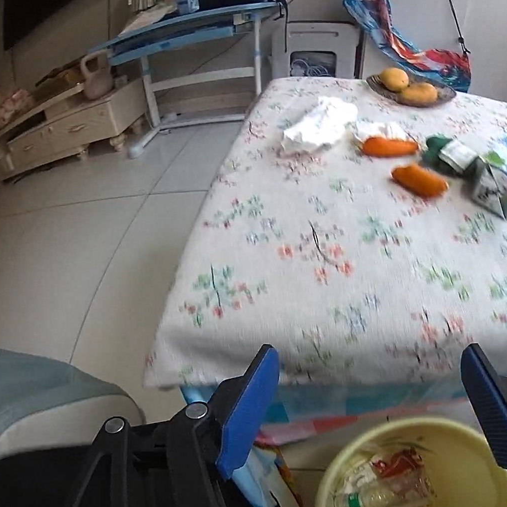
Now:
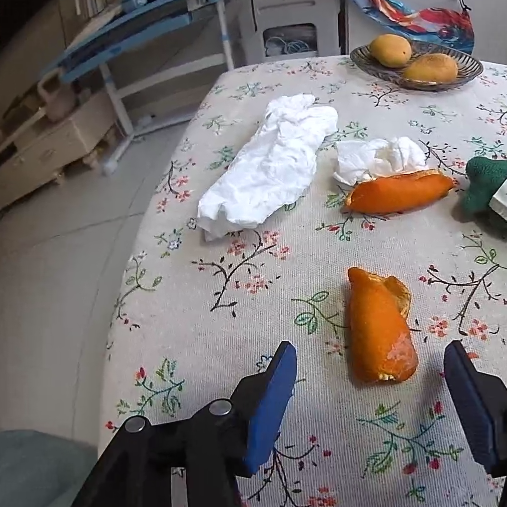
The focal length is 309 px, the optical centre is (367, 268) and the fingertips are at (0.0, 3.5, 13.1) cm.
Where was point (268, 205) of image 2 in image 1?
[320, 140]
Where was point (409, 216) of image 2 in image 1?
[392, 160]
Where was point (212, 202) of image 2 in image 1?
[292, 132]
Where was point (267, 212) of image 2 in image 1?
[320, 143]
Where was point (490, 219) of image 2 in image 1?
[438, 164]
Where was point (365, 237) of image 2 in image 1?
[369, 165]
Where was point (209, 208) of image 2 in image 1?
[290, 134]
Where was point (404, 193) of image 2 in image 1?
[391, 147]
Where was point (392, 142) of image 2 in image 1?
[387, 124]
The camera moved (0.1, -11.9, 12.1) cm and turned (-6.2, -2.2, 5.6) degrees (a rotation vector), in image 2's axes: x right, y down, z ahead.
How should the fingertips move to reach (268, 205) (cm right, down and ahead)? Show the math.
Same point in image 1: (320, 140)
Lens distortion: too large to triangulate
Estimated depth ≈ 14.7 cm
Right of the camera ≈ -5.0 cm
Down from the camera ≈ -3.2 cm
Offset = (right, down, depth) - fingertips = (-5.0, -3.2, 14.7) - (0.0, 3.5, 13.1) = (-5.0, -6.7, 1.6) cm
Between the fingers? no
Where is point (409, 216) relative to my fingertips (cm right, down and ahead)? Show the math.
Same point in image 1: (392, 160)
Lens distortion: too large to triangulate
Estimated depth ≈ 17.1 cm
Right of the camera = (x - centre x) × depth / focal length = (409 - 367) × 17.1 / 309 = 2.3 cm
Down from the camera = (y - centre y) × depth / focal length = (216 - 268) × 17.1 / 309 = -2.9 cm
Offset = (right, down, depth) - fingertips = (2.3, -2.9, 17.1) - (0.0, 3.5, 13.1) = (2.3, -6.4, 4.0) cm
Between the fingers? no
